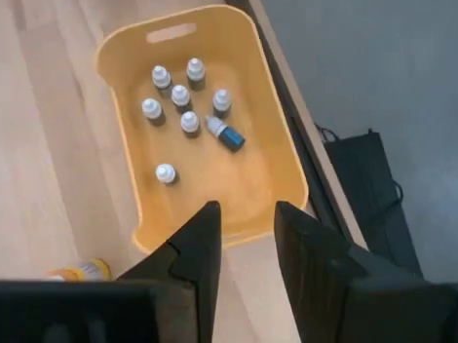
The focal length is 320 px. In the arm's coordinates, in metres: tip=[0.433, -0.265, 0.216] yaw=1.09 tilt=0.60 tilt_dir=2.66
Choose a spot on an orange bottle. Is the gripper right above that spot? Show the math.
Orange bottle: pixel (81, 271)
Going straight down, the gripper lands at: (224, 232)
Gap right in the image ≈ -0.122 m
Gap up in the image ≈ -0.032 m
Image right, in the arm's axes = (cos(yaw), sin(yaw)) = (cos(1.09), sin(1.09)) = (0.462, 0.887)
Image up, in the arm's axes = (-sin(yaw), cos(yaw)) = (-0.887, 0.462)
Move = gap right × image right + gap up × image up = -0.122 × (0.462, 0.887) + (-0.032) × (-0.887, 0.462) = (-0.028, -0.123) m
Target = tip + move = (0.433, -0.265) + (-0.028, -0.123) = (0.405, -0.388) m
Distance to move = √((-0.028)² + (-0.123)²) = 0.126 m
Lined up (within 0.02 m)? 0.126 ≥ 0.02, so no
